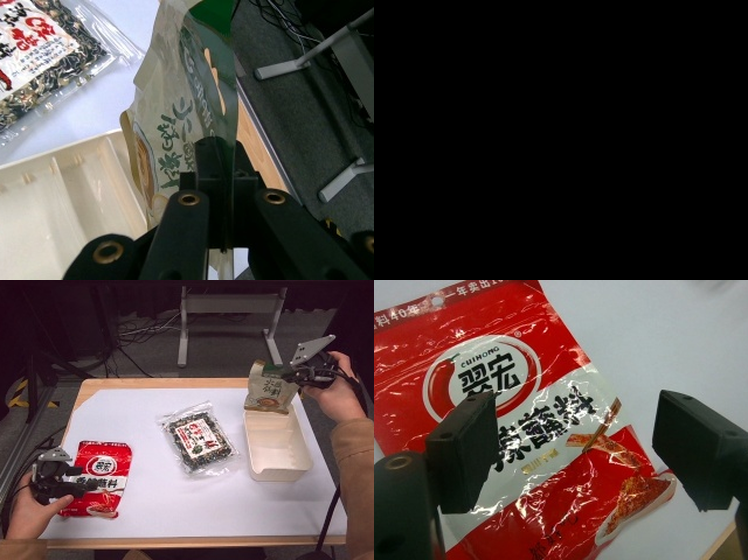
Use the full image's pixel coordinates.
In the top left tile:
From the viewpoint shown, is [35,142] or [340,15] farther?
[340,15]

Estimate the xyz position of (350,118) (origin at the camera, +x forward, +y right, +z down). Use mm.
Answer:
(1756, 1157, -154)

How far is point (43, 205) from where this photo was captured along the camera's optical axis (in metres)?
0.258

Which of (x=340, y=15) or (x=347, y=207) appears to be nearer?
(x=347, y=207)

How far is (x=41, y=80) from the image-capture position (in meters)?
0.283

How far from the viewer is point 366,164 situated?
4.772 ft

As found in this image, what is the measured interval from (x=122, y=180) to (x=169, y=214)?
22.8cm

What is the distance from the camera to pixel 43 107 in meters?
0.279

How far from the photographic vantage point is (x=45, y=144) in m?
0.280

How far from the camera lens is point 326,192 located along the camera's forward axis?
1.394 m

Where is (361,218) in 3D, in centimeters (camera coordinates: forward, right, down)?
(151.0, 107.1, 48.4)

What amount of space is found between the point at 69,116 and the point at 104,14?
0.155m

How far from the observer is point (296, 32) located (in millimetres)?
1756

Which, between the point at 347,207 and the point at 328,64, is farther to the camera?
the point at 328,64

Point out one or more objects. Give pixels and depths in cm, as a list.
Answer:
- seaweed bag (12, 64): 27.4 cm
- box (35, 215): 25.3 cm

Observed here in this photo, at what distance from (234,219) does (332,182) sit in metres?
1.606

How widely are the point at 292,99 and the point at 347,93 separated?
60.8cm

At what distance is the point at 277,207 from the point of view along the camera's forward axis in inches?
2.65
